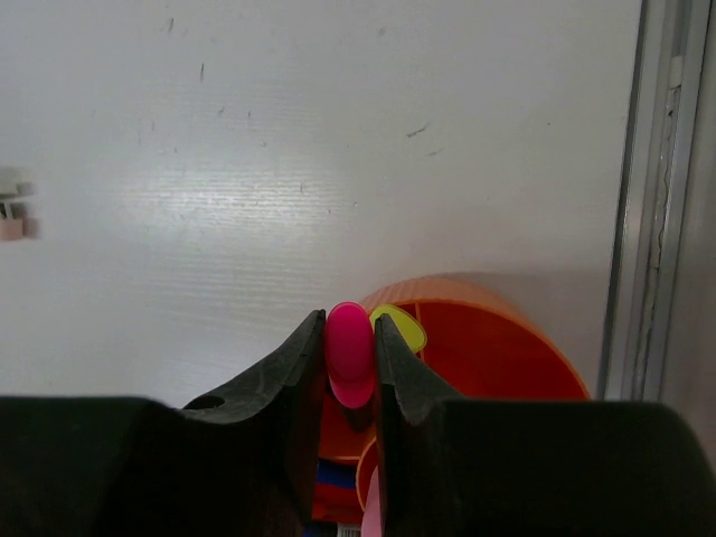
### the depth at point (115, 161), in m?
That's 0.306 m.

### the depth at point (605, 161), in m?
That's 0.260 m.

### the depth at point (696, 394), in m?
That's 0.280 m.

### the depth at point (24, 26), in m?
That's 0.303 m.

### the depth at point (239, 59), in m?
That's 0.284 m.

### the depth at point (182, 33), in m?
That's 0.287 m.

